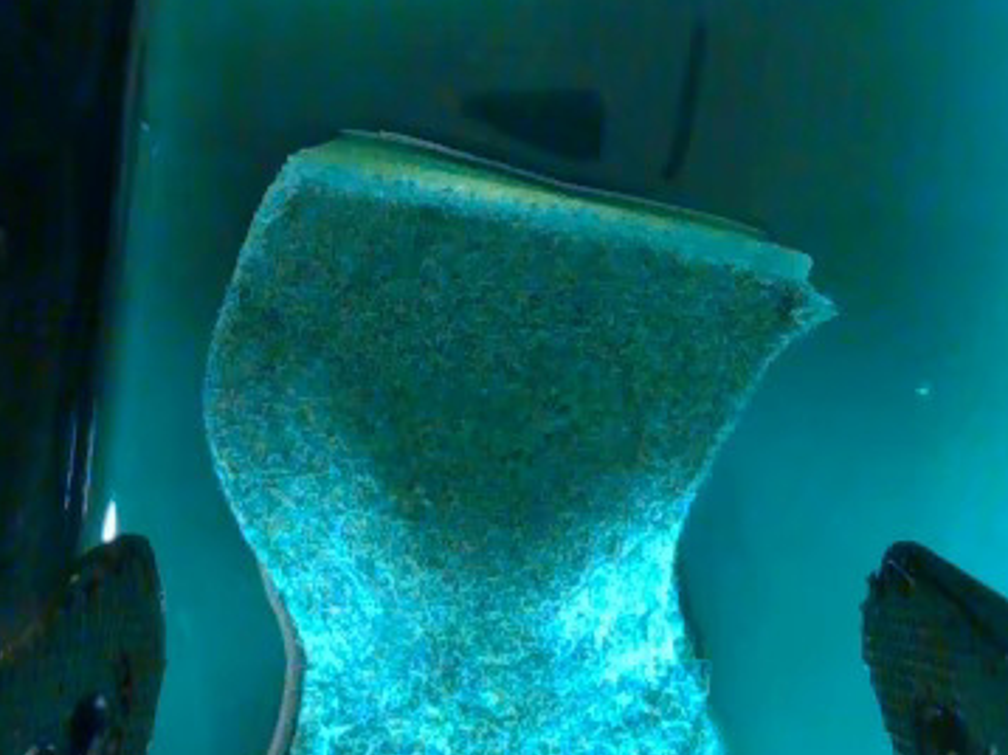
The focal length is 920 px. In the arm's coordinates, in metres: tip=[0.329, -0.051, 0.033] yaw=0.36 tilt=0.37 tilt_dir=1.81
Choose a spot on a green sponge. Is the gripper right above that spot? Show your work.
Green sponge: pixel (485, 460)
Where the gripper would land: (503, 540)
Gap right in the image ≈ -0.002 m
Gap up in the image ≈ 0.011 m
Image right, in the arm's axes = (cos(yaw), sin(yaw)) = (cos(0.36), sin(0.36)) = (0.936, 0.352)
Image up, in the arm's axes = (-sin(yaw), cos(yaw)) = (-0.352, 0.936)
Move = gap right · image right + gap up · image up = -0.002 · (0.936, 0.352) + 0.011 · (-0.352, 0.936) = (-0.006, 0.010) m
Goal = tip + move = (0.329, -0.051) + (-0.006, 0.010) = (0.323, -0.041) m
Length of the move = √((-0.006)² + 0.010²) = 0.012 m
Lined up (within 0.02 m)? 0.012 < 0.02, so yes
